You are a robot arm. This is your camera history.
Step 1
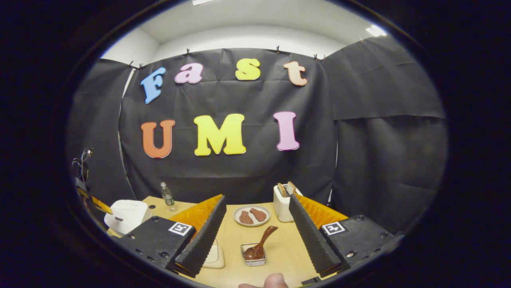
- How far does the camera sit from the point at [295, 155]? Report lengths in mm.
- 915 millimeters
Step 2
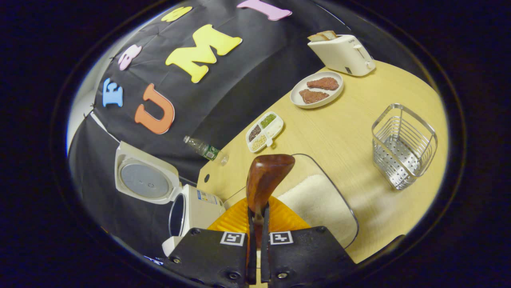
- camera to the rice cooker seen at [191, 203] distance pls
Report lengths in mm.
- 253 millimeters
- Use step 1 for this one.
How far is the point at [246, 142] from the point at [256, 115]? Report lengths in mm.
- 221 millimeters
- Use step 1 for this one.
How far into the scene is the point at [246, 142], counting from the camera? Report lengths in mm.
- 882 millimeters
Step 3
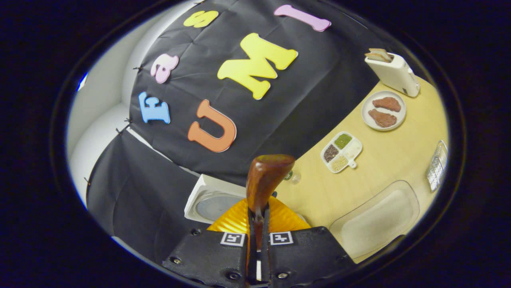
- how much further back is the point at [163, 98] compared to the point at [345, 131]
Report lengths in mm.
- 190 millimeters
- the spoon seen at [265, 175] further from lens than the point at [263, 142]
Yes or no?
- No
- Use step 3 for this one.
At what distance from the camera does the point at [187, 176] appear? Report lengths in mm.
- 752 millimeters
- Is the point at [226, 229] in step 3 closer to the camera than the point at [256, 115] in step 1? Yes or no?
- Yes
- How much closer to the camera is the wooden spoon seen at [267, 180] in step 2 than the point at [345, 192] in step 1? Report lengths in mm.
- 711 millimeters
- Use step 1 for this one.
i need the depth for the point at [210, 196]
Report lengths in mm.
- 821 millimeters
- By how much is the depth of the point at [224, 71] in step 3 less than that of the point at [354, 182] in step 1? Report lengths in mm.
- 180 millimeters
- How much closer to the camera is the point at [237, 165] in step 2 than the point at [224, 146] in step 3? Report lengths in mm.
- 288 millimeters
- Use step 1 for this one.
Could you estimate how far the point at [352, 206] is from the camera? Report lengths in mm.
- 688 millimeters
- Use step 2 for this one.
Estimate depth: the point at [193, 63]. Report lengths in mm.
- 465 millimeters
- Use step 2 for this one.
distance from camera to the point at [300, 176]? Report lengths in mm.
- 269 millimeters
